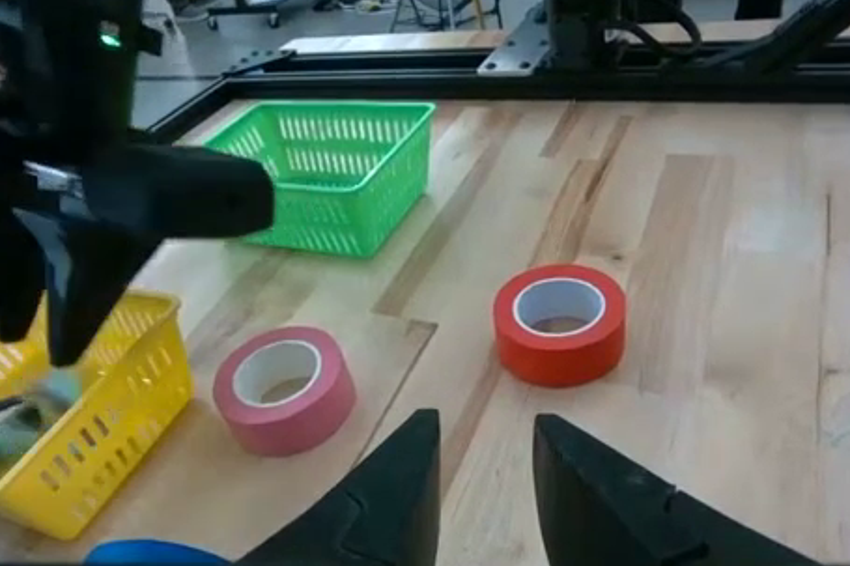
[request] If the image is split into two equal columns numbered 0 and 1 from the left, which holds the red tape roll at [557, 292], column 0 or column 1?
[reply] Column 1.
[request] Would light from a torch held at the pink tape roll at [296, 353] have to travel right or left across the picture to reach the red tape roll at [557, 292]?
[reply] Right.
